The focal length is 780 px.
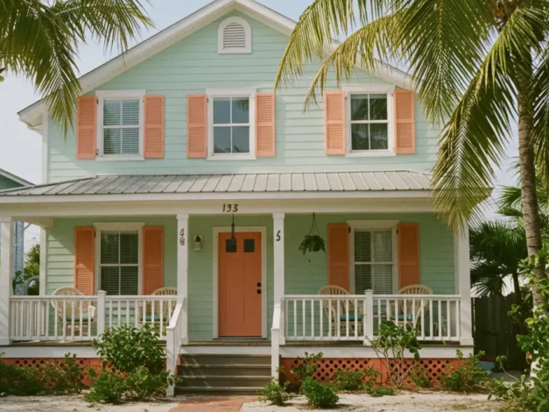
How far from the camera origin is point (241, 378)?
1223cm

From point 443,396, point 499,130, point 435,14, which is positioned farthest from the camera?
point 443,396

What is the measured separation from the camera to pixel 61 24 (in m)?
8.46

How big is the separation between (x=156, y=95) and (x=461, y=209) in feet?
23.4

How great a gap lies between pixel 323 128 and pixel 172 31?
11.4 ft

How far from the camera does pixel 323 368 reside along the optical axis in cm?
1264

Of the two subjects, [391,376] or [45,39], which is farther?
[391,376]

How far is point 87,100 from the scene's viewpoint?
1540 cm

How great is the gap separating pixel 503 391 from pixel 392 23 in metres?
4.79

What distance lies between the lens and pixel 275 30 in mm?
15429

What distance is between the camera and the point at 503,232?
1580 centimetres

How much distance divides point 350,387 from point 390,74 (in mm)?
6193

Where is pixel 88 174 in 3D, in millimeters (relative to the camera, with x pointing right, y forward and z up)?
(-3616, 15206, 622)

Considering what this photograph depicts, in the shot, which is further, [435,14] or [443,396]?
[443,396]

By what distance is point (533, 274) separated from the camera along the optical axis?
353 inches

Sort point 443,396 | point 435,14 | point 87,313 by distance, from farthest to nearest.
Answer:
point 87,313
point 443,396
point 435,14

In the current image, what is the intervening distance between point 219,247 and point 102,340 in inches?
131

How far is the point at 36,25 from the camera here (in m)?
7.96

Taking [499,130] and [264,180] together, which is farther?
[264,180]

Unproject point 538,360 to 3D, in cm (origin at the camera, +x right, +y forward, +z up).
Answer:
(287, 861, -168)

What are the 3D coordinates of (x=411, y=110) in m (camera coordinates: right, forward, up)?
(2.62, 15.06, 1.81)

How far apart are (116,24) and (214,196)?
4702 millimetres

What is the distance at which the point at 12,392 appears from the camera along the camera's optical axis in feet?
38.0
